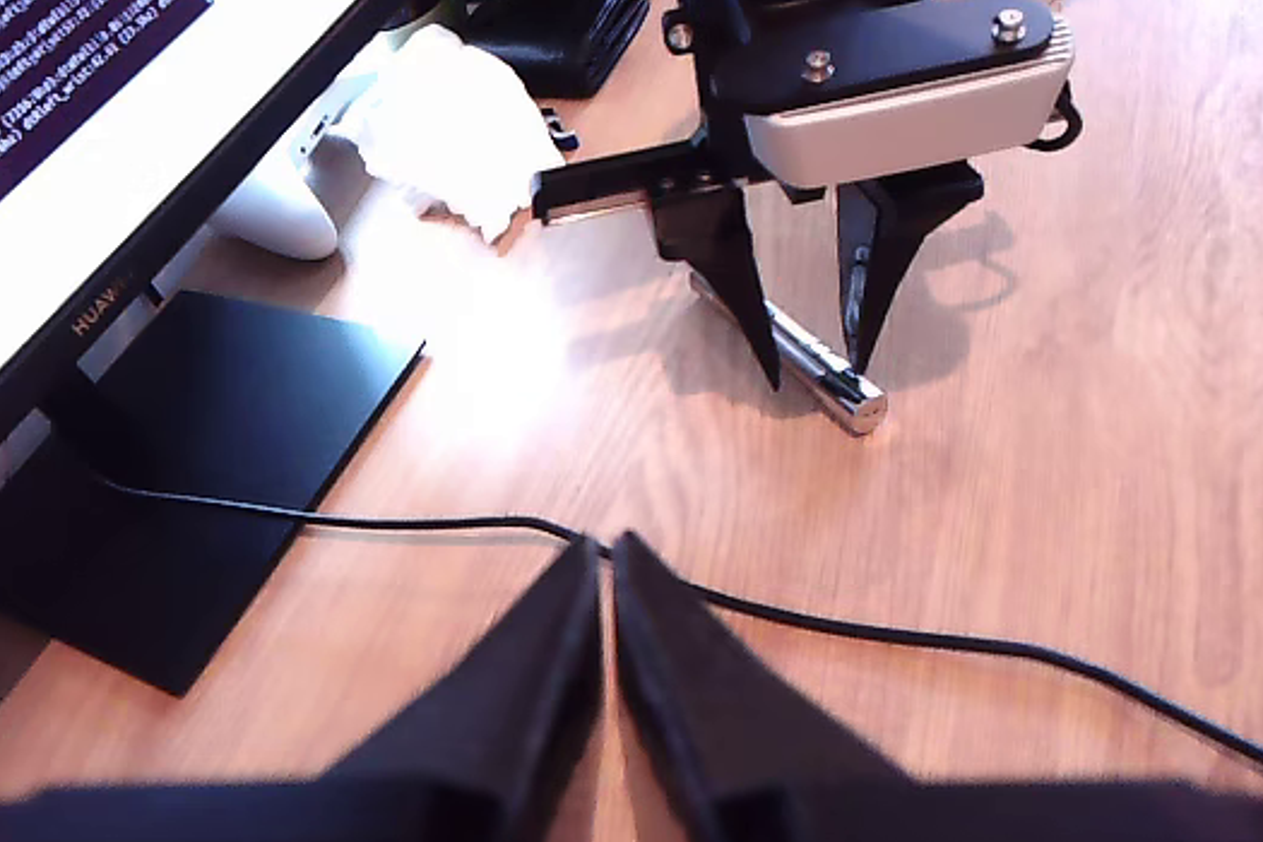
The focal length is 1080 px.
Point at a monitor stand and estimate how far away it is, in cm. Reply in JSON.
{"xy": [239, 400], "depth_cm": 52.3}
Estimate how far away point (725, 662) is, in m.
0.097
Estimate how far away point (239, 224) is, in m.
0.576
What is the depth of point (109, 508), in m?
0.500
